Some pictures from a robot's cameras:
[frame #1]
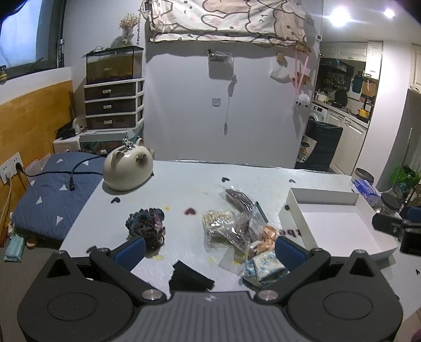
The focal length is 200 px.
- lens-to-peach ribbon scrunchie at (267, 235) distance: 42.9 centimetres
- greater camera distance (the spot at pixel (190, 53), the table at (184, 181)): The spot at pixel (190, 53)
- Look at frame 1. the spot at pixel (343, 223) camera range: 51.4 centimetres
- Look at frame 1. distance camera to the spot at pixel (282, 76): 106.5 centimetres
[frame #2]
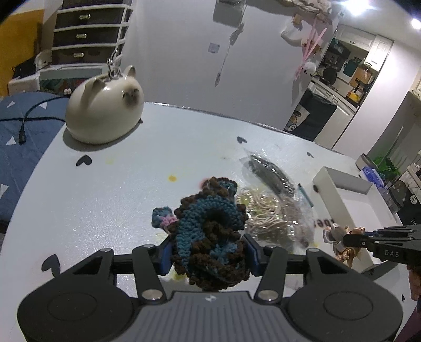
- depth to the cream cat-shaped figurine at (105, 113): 27.5 centimetres
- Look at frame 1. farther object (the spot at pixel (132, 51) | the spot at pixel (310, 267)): The spot at pixel (132, 51)
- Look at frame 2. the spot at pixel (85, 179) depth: 26.1 centimetres
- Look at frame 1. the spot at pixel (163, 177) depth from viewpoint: 64.5 centimetres
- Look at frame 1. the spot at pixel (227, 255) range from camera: 41.1 centimetres
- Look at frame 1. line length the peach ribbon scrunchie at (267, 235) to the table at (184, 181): 32.4 centimetres
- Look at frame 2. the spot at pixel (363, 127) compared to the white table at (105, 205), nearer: The white table at (105, 205)
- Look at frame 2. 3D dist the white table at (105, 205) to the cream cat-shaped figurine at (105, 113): 15.7 centimetres
